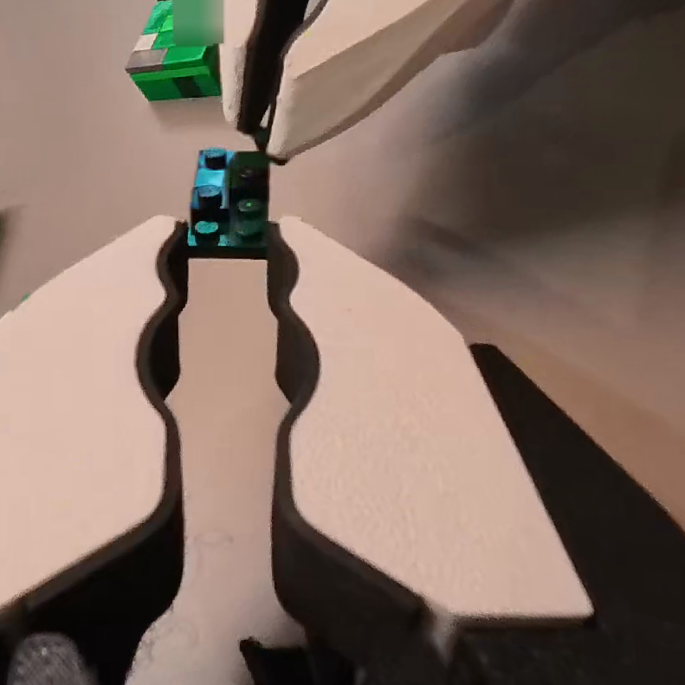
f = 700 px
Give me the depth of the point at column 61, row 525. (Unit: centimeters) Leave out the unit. 7
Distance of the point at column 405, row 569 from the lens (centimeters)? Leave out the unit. 7
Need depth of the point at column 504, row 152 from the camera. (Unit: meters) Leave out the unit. 0.18
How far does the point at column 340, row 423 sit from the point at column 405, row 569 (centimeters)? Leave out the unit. 2
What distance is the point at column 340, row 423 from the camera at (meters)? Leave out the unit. 0.08
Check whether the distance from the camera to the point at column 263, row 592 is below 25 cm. yes
